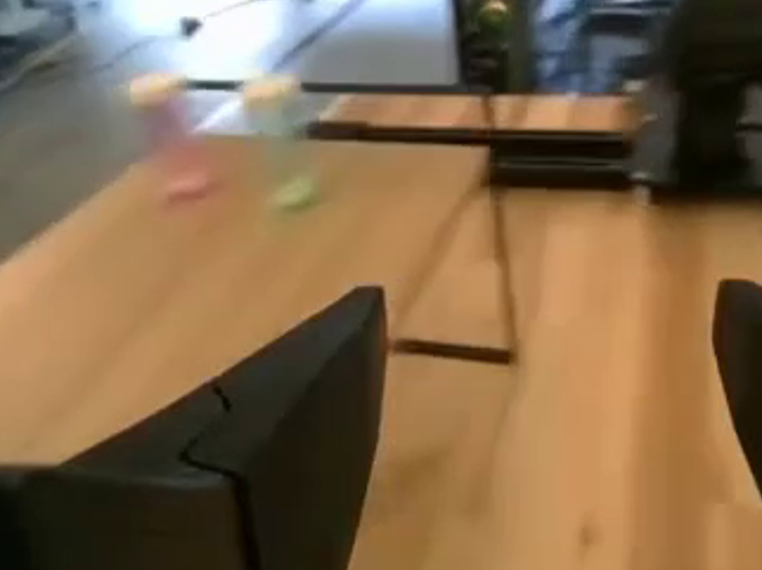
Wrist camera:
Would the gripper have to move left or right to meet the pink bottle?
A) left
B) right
A) left
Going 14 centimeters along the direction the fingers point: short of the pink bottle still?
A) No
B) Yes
B) Yes
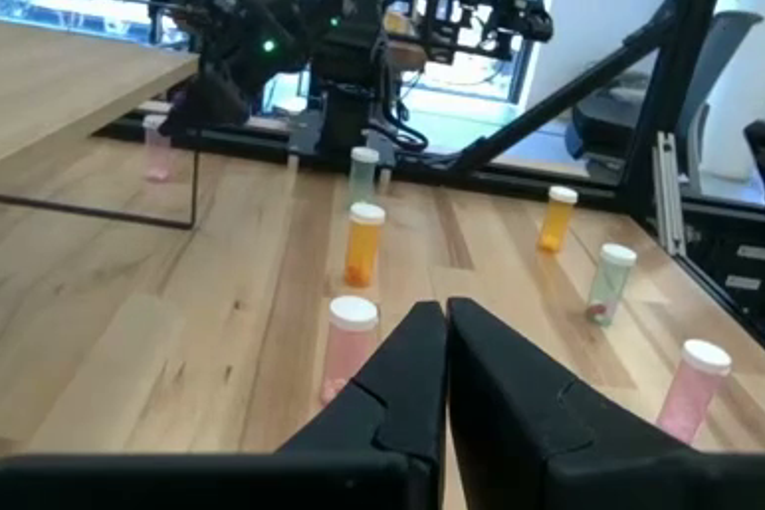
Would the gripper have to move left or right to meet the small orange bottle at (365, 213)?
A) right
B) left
B) left
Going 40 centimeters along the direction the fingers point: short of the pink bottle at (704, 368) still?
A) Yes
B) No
B) No
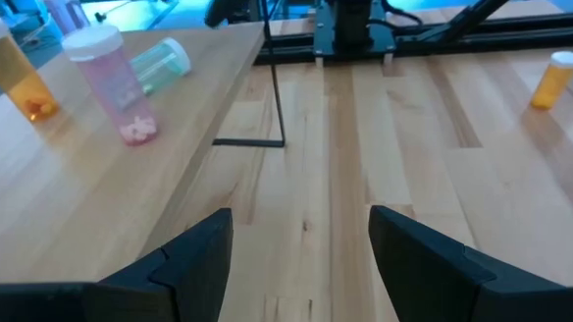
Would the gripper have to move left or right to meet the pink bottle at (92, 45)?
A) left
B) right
A) left
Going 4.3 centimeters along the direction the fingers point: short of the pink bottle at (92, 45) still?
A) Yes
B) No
A) Yes
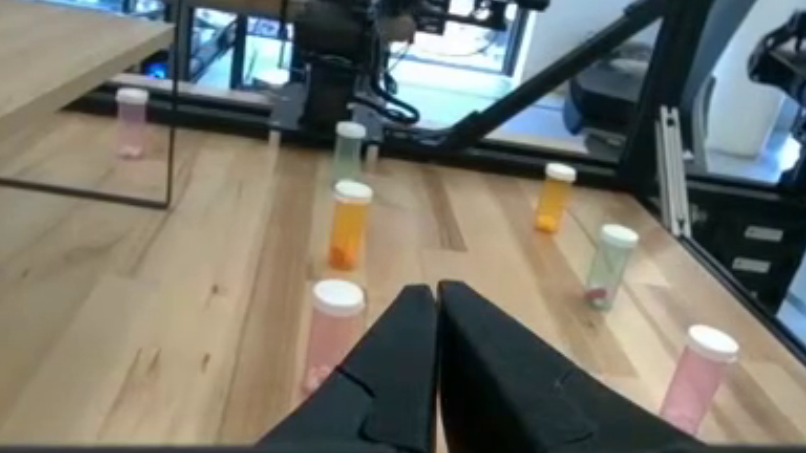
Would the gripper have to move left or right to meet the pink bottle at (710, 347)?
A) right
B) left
A) right
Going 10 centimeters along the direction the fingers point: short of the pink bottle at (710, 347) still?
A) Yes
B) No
A) Yes
